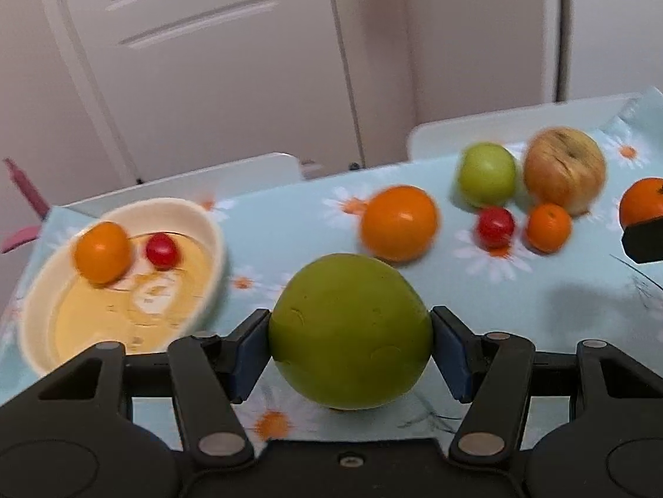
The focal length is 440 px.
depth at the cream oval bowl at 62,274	14 in
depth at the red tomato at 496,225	12 in
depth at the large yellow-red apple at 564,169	12 in
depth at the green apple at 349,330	5 in
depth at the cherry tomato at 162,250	14 in
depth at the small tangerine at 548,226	12 in
